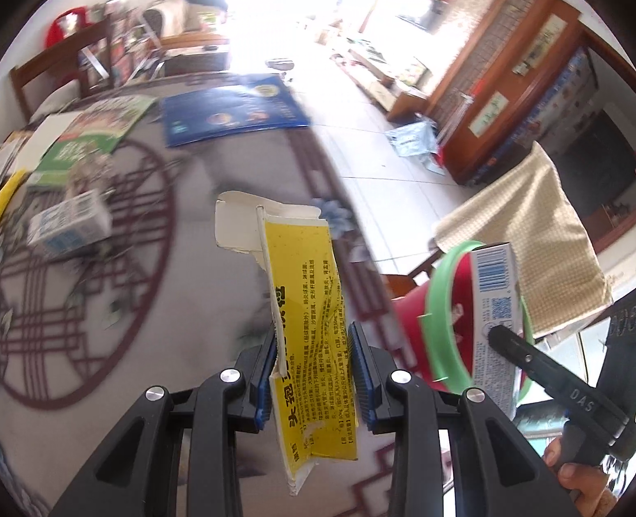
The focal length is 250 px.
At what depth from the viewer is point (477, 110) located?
155.7 cm

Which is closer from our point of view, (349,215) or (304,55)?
(349,215)

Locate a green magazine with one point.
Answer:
[90, 134]

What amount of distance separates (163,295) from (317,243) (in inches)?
7.75

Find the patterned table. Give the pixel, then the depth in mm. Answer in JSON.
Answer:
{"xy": [151, 278], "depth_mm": 223}

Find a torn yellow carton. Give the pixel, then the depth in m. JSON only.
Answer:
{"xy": [305, 302], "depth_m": 0.099}

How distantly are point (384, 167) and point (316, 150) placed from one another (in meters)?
1.498

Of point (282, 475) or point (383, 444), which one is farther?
point (383, 444)

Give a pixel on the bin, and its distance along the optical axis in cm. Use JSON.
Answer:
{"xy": [443, 319], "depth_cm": 24.2}

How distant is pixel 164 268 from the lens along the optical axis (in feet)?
0.764

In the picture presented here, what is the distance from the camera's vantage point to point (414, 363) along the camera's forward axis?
0.262m

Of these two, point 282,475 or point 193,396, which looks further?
point 282,475

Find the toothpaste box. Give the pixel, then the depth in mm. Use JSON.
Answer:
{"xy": [496, 311], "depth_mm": 151}

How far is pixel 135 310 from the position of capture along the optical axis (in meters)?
0.203

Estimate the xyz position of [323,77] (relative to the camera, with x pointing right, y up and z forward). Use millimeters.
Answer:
(65, 2081, 2358)

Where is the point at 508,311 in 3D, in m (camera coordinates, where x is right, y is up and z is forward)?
(0.139, -0.037, 0.143)

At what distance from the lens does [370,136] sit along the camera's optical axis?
1904 mm

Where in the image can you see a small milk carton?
(69, 228)

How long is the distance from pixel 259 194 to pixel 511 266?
28.9 cm

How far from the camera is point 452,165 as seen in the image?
1.990m

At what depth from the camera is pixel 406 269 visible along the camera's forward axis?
132.6cm

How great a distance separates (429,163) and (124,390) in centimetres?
228.9

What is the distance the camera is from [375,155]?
5.803 feet
